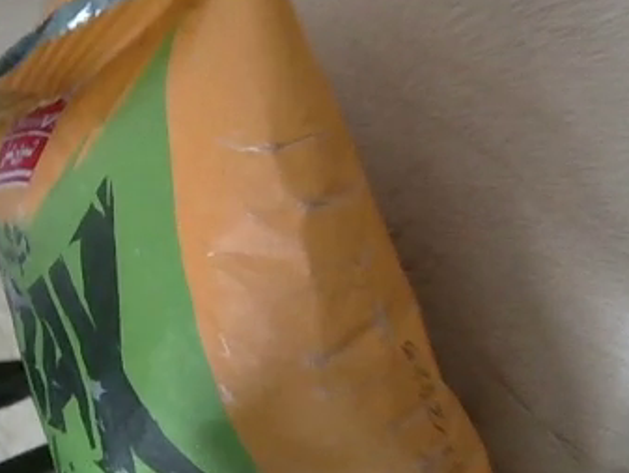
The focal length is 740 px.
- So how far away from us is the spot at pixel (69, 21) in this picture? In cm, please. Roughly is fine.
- About 9 centimetres
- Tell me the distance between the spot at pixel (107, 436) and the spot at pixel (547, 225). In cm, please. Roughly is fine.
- About 7 centimetres
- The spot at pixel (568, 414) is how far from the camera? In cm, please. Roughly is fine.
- About 10 centimetres
